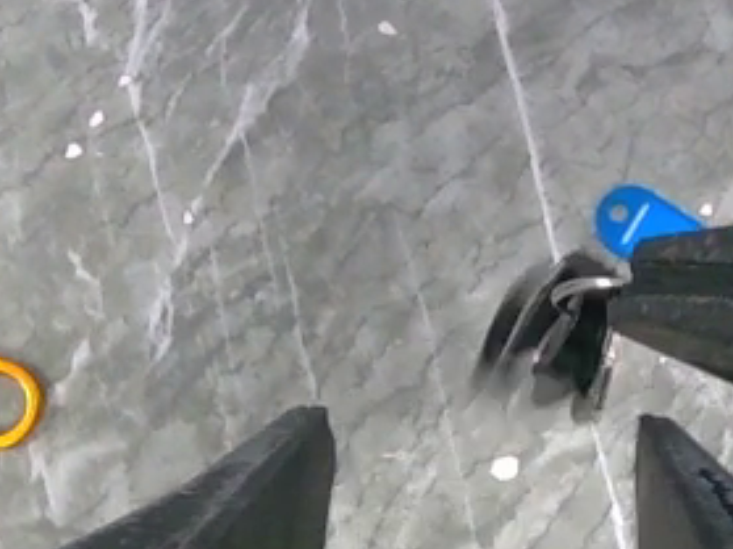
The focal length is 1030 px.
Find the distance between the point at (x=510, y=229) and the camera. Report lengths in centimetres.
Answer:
29.4 centimetres.
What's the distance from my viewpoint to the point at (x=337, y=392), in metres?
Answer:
0.283 metres.
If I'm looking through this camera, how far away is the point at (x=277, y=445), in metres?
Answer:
0.128 metres.
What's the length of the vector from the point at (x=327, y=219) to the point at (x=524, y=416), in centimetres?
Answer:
7.8 centimetres.
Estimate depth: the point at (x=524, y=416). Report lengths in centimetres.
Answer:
28.3 centimetres.
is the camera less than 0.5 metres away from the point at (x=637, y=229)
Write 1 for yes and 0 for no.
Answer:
1
